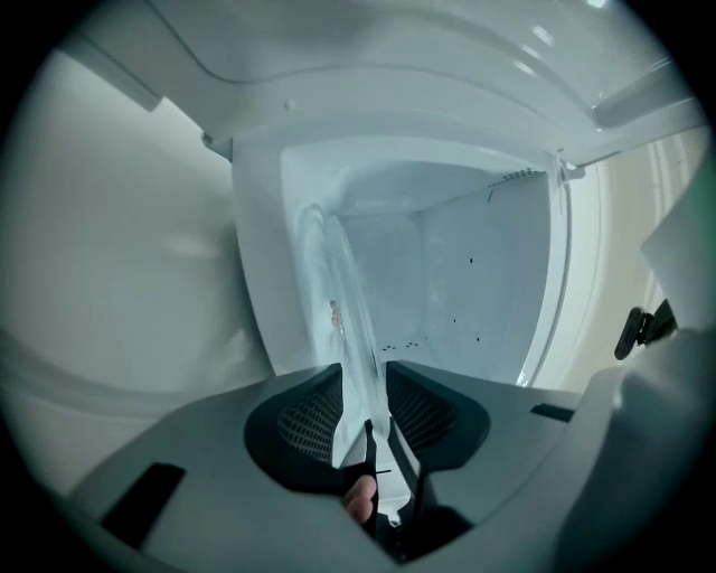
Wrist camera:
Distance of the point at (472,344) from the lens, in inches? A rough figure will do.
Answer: That's 8 in.
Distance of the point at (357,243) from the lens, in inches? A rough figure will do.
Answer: That's 12 in.
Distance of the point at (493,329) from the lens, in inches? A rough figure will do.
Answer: That's 7 in.
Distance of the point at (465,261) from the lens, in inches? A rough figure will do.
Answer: That's 9 in.
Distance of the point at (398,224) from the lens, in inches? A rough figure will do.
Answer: That's 12 in.
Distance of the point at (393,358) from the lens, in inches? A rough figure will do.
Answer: That's 13 in.
